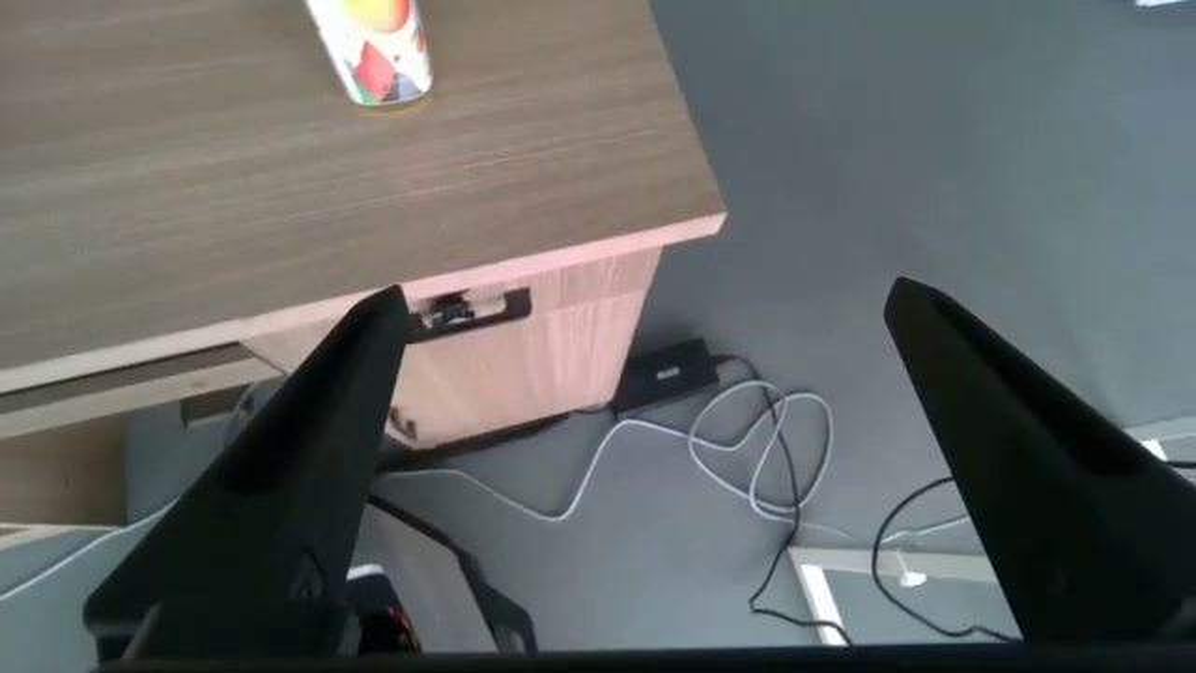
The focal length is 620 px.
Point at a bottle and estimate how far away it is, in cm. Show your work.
Position in the image: (374, 45)
Endpoints: (330, 56), (425, 37)
Size in the image = √((425 − 330)² + (56 − 37)²) = 97 px
True size ≈ 6.2 cm
Depth = focal length × true size / size in the image = 620 × 6.2 / 97 = 39.6 cm
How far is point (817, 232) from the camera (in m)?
1.280
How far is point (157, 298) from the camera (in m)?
0.383
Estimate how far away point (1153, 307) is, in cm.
127.6
